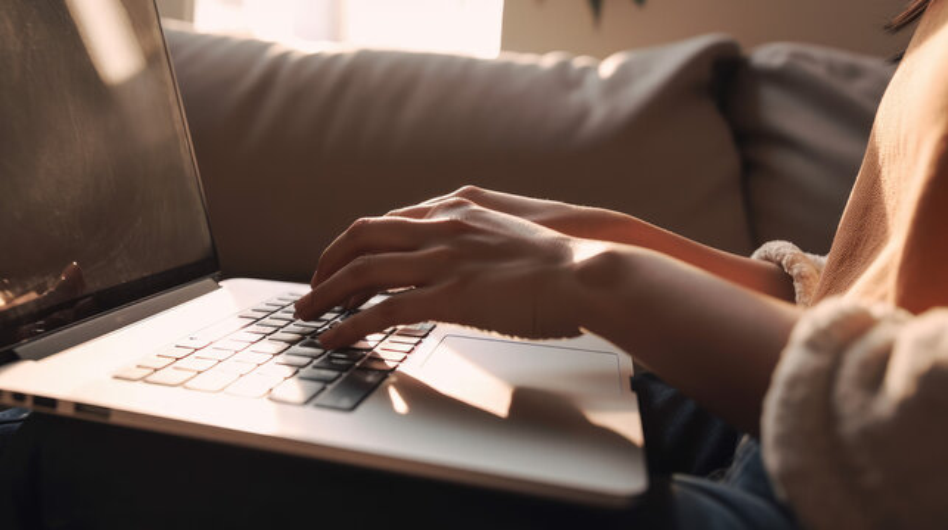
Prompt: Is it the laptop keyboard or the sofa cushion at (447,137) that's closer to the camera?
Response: the laptop keyboard

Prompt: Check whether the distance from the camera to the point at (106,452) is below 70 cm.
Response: yep

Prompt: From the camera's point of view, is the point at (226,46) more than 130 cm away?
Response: nope

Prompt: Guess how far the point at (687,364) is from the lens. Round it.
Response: 38 cm

